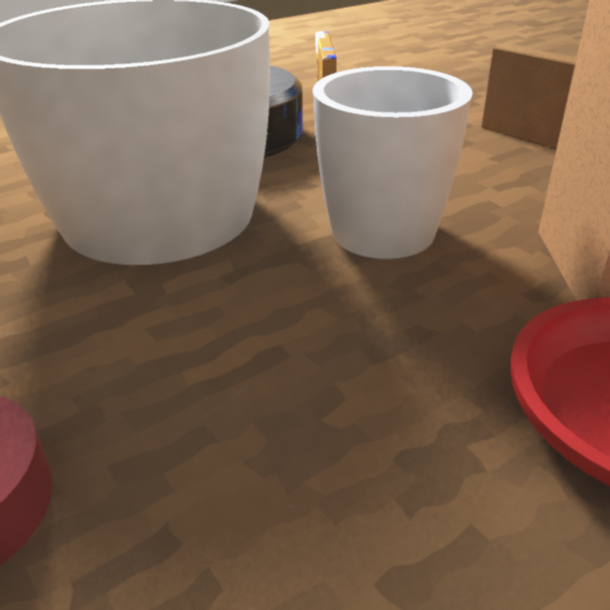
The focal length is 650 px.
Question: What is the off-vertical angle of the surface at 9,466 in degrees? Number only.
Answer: 90

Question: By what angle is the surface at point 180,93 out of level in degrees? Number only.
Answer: 89

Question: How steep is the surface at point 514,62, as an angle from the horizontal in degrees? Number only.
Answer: 90

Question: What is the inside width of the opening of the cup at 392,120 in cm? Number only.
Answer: 6

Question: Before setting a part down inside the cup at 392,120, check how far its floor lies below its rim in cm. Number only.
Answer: 6

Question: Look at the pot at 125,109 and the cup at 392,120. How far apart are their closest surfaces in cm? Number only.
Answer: 2

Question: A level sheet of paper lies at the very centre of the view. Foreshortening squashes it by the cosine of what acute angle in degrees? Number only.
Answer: 54

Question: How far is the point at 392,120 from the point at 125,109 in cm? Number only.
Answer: 10

